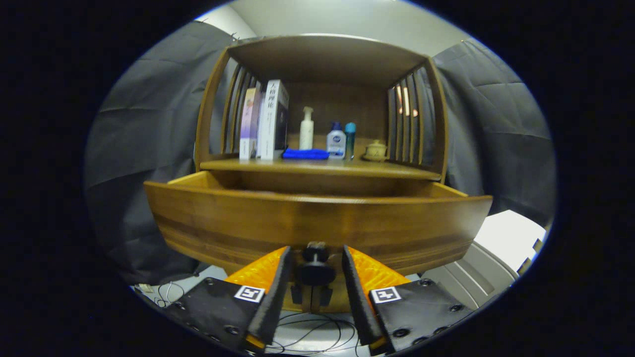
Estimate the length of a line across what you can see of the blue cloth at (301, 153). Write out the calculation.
Actual size: about 13.5 cm
Edge pixels: (283, 153), (328, 154)
Size in pixels = sqrt((328 - 283)^2 + (154 - 153)^2) = 45 px
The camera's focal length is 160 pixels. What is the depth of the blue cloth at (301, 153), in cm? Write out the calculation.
Depth = focal length * actual size / size in pixels = 160 * 13.5 / 45 = 48.0 cm
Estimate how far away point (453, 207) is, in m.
0.139
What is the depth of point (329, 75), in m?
0.489
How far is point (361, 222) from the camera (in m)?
0.138
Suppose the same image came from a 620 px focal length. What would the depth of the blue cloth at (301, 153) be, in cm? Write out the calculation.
Depth = focal length * actual size / size in pixels = 620 * 13.5 / 45 = 186.0 cm
